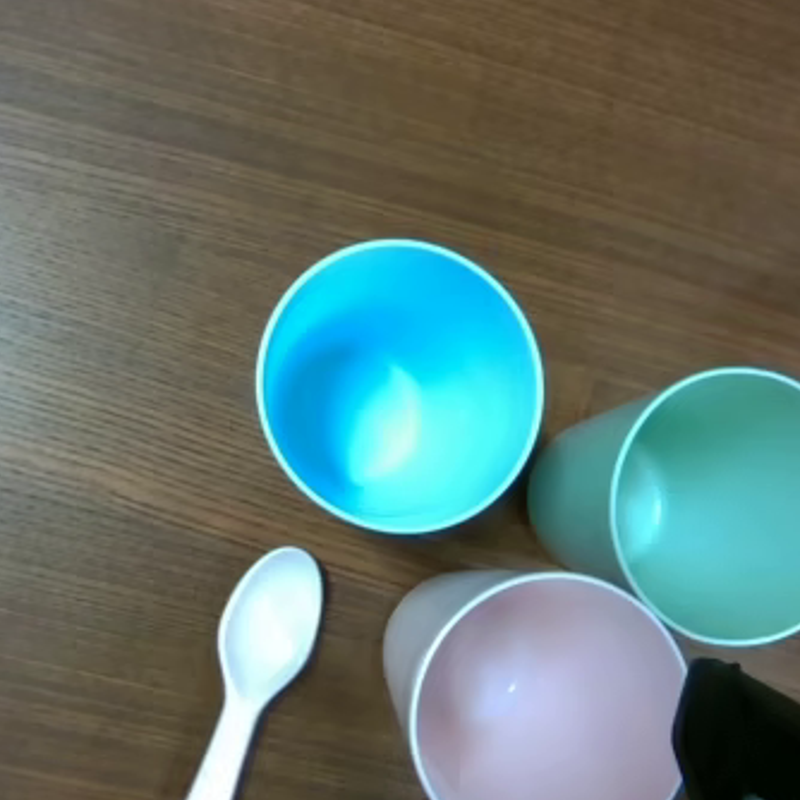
Is pulling the spoon seen at (271, 614) to the right in the photo a way to move it away from the green cup seen at (698, 489)?
1: yes
2: no
=> 2
In a horizontally mirrored copy of this shot, the green cup seen at (698, 489) sits on which side of the pink cup seen at (485, 705), right or left?
1: right
2: left
=> 2
Suppose you tipped the photo onto its side so its top edge faced right. Which of the green cup seen at (698, 489) or the pink cup seen at (485, 705) would sit nearer the left edge?
1: the green cup
2: the pink cup
=> 2
Annotating this image, I draw a line starting at the gripper and ending at the pink cup seen at (485, 705). Does it head right or left?
1: right
2: left
=> 1
Which of the pink cup seen at (485, 705) or the green cup seen at (698, 489) has the larger y coordinate if y increases downward in the image?
1: the pink cup
2: the green cup
=> 1
Pulling the spoon seen at (271, 614) toward the side edge of the photo it's closest to: left or right?
1: right
2: left
=> 2
